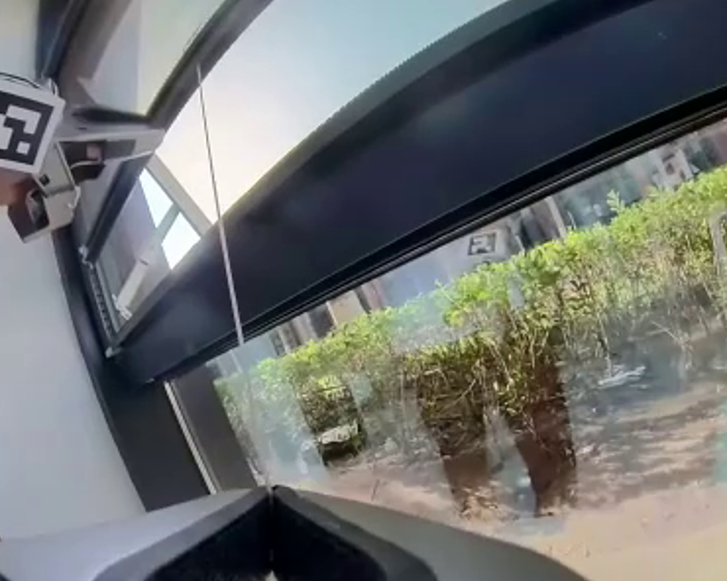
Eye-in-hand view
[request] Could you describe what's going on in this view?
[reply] The view is tilted and looks out through a dark-framed window, with a white wall on the left and a black-and-white square marker mounted near it. Outside, a leafy green hedge grows beside sunlit bare ground, and faint reflections show on the glass. Part of the gripper is visible along the bottom edge.
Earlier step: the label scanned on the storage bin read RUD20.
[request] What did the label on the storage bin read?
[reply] RUD20
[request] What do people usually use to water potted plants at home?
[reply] A watering can.
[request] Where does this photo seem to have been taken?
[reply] It was taken indoors, beside a dark-framed window that looks out on a hedge.
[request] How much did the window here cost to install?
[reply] Can't tell from the photo.
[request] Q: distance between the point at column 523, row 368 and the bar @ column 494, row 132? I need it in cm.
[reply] 135.5 cm.
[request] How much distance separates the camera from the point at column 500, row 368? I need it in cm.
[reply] 131.6 cm.
